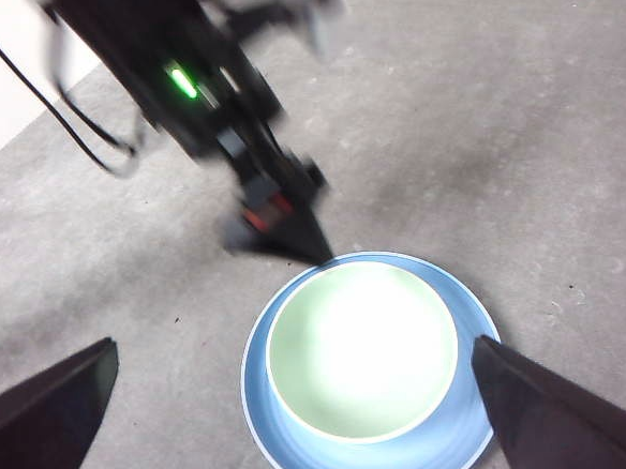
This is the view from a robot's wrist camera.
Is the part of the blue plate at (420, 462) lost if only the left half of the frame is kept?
yes
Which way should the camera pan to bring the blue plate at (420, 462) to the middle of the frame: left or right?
right
